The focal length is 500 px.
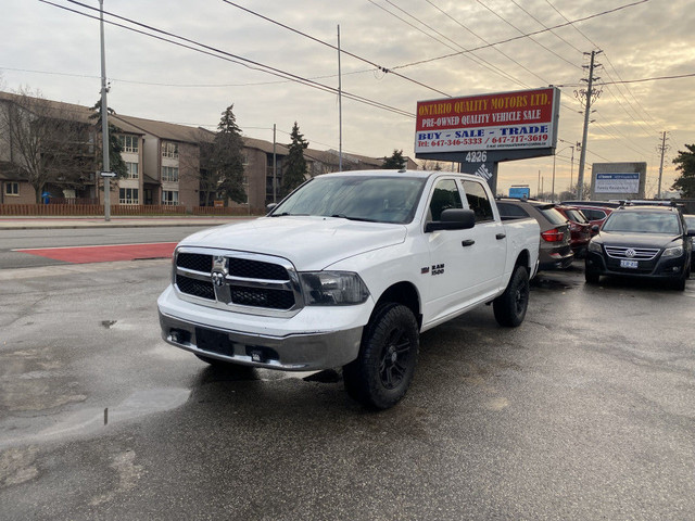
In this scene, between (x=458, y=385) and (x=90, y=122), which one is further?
(x=90, y=122)

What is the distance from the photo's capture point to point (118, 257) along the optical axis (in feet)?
42.1

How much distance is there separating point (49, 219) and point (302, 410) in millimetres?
32962

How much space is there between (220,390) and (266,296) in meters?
1.30

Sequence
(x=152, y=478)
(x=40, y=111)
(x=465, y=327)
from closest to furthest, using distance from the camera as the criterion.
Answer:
1. (x=152, y=478)
2. (x=465, y=327)
3. (x=40, y=111)

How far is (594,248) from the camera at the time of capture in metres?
10.5

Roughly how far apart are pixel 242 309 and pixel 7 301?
5.77 metres

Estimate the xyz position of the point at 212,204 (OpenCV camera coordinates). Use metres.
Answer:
(-17.48, -7.23, 64.50)

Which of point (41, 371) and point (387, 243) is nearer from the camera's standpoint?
point (387, 243)

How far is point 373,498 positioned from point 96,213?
4555 centimetres

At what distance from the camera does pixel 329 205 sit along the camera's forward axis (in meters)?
4.80

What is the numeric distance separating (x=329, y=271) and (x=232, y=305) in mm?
766

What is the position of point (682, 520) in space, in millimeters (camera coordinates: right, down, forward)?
(1747, 1356, 2602)

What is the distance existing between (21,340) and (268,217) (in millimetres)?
3159

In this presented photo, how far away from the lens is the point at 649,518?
2617mm

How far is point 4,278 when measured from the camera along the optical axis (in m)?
9.20

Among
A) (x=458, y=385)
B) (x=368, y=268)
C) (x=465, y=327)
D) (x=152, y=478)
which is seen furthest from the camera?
(x=465, y=327)

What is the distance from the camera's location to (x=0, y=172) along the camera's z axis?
4441 centimetres

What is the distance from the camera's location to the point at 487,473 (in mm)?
3039

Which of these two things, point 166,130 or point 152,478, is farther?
point 166,130

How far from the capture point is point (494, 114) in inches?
776

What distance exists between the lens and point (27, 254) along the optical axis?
41.4ft

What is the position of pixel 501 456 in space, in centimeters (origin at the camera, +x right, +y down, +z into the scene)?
(100, 128, 325)
